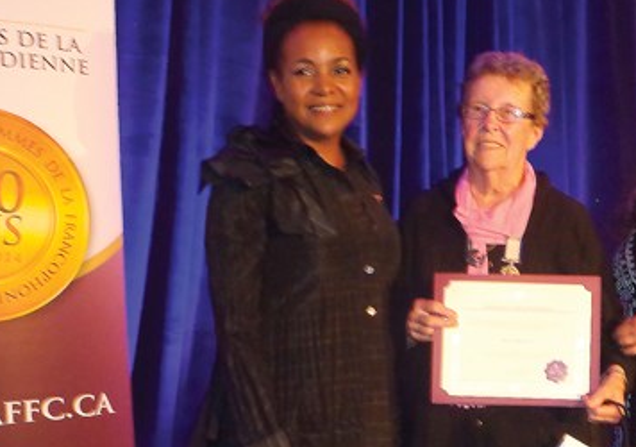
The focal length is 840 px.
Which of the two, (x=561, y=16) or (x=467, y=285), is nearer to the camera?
(x=467, y=285)

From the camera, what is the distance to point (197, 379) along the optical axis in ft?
9.80

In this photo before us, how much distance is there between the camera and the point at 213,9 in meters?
2.94

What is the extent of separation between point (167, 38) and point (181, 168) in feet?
1.45

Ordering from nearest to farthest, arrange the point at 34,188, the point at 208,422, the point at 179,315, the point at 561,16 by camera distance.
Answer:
the point at 208,422 → the point at 34,188 → the point at 179,315 → the point at 561,16

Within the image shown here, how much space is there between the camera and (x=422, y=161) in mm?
3238

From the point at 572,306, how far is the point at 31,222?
1.49 metres

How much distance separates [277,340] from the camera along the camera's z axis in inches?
68.8

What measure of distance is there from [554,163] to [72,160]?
7.01 feet

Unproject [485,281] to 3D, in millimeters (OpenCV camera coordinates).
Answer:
(367, 128, 1828)

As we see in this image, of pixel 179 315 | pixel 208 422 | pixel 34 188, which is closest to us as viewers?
pixel 208 422

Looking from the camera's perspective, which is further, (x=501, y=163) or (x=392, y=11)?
(x=392, y=11)

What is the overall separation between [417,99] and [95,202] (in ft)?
4.42

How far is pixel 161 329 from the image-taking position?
9.50ft

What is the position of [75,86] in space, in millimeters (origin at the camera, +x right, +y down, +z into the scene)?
(-692, -391, 2454)

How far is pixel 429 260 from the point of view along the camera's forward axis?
2.01m

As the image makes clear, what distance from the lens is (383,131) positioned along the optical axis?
126 inches

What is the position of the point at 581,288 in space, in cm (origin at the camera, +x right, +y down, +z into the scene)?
(58, 14, 182)

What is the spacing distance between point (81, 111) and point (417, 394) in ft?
4.15

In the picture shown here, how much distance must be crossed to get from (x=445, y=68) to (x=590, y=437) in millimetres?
1771

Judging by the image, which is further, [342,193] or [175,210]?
[175,210]

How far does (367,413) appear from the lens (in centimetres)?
177

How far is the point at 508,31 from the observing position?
348 centimetres
